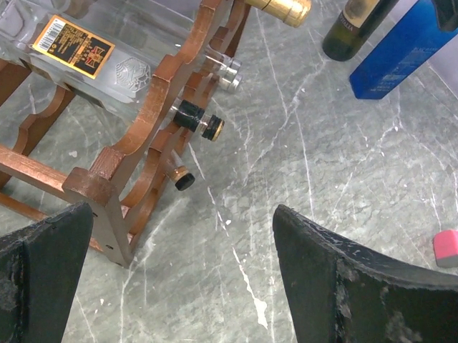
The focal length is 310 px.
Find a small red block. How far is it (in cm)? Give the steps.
Location: (451, 244)
Opposite edges: (449, 230), (455, 267)
Apparent size = √((455 − 449)² + (267 − 230)²) = 37 px
Physical size ≈ 5.5 cm
Depth = focal length × physical size ÷ apparent size = 310 × 5.5 ÷ 37 = 46.1 cm
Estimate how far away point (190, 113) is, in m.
0.35
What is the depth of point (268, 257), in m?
0.45
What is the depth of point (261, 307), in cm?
42.1
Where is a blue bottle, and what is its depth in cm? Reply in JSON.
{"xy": [415, 38], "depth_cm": 48.1}
